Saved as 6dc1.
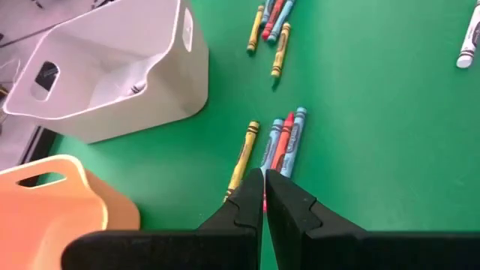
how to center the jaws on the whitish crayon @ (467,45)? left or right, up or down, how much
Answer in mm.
172 to the right / 59 up

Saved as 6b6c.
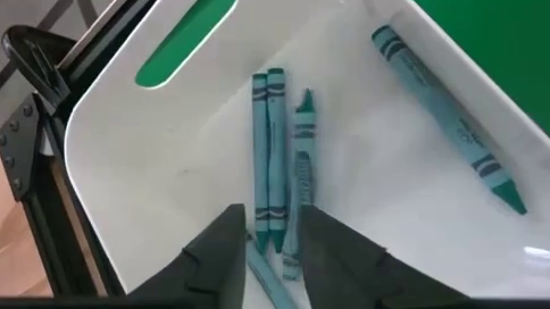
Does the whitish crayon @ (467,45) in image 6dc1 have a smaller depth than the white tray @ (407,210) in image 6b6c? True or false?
False

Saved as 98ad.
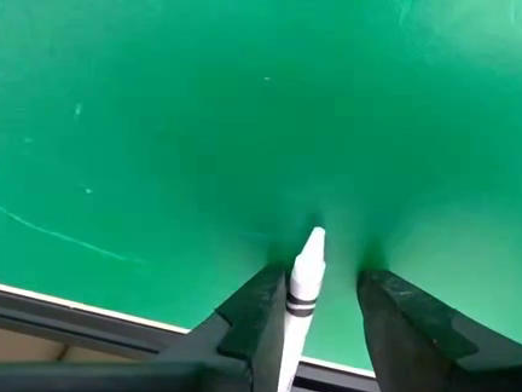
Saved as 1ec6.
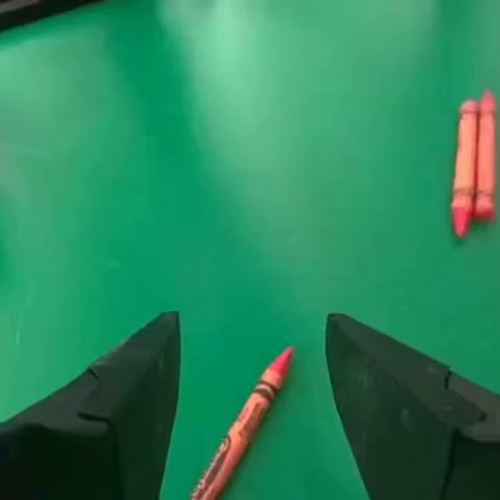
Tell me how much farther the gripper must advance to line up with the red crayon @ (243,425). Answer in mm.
48

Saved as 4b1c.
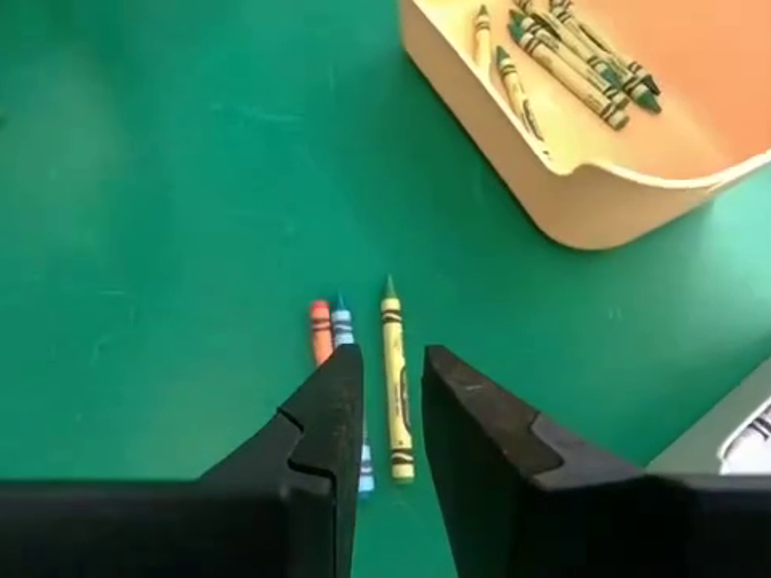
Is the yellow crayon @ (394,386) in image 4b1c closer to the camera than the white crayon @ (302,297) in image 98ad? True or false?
False

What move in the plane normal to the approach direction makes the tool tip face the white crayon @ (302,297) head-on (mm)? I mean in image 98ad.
8 to the left / 3 down

